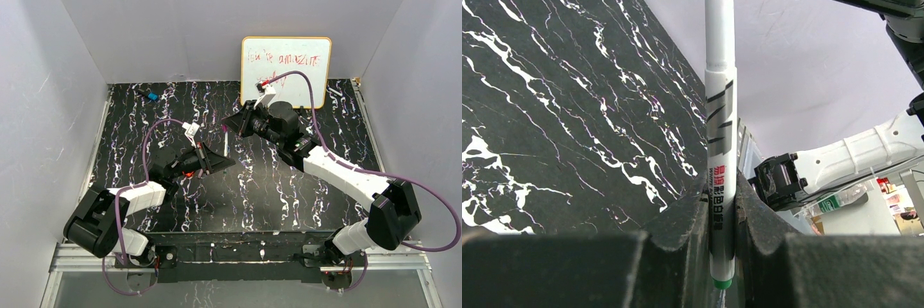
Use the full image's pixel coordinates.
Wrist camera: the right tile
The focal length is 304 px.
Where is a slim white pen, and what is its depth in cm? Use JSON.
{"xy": [721, 105], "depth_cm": 9.5}
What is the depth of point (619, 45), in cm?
48.5
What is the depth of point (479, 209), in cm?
22.7
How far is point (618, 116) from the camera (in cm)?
40.9
